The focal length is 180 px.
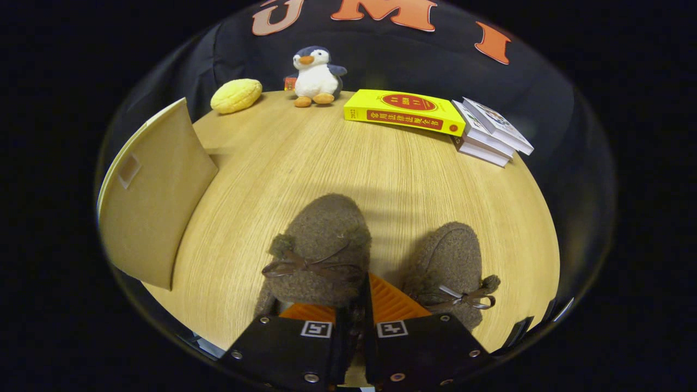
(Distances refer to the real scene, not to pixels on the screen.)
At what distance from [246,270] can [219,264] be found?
45 mm

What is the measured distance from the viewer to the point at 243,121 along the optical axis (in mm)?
357

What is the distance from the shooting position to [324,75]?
33.6 cm

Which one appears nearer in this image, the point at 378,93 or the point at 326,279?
the point at 326,279

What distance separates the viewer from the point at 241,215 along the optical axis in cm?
20.6

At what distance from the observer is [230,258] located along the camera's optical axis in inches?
6.69

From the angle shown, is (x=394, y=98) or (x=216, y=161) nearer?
(x=216, y=161)

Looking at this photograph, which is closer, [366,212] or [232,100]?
[366,212]

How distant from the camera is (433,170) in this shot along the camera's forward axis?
0.276m

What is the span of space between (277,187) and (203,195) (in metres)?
0.141

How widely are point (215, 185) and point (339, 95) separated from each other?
0.450 meters

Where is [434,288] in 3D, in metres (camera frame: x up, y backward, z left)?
(-0.079, -0.119, -0.065)

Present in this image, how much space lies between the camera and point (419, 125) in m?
0.318

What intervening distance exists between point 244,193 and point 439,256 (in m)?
0.263

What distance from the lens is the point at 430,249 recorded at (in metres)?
0.154

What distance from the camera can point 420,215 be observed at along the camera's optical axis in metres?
0.225

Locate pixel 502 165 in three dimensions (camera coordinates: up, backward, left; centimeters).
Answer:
(10.9, -31.9, -36.9)

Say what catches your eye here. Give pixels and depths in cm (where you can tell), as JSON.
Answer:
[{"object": "storage box", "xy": [158, 201]}, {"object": "yellow book", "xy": [404, 111], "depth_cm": 30.1}, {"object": "plush penguin", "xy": [315, 76], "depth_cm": 33.3}, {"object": "wooden tabletop", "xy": [283, 163], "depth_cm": 26.5}, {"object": "yellow bun-like toy", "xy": [236, 96], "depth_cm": 32.8}]
